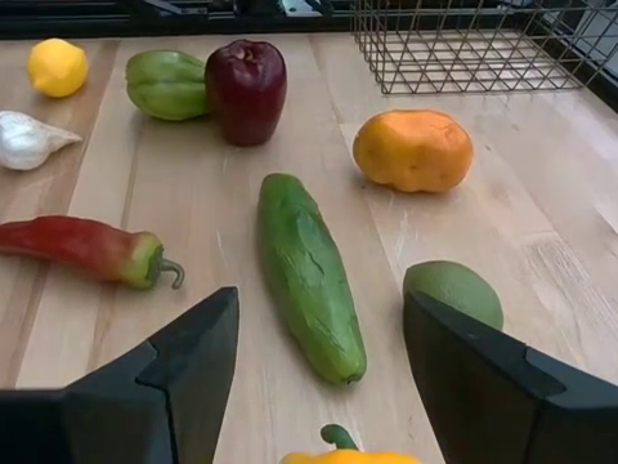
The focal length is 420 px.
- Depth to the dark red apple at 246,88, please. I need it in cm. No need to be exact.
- 33 centimeters
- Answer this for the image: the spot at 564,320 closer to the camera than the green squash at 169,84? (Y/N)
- Y
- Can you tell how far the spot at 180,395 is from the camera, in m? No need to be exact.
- 0.06 meters
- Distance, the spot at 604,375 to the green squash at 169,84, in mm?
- 383 millimeters
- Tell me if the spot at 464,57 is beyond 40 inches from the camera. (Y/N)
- N
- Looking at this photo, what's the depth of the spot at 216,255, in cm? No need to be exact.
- 29 centimeters
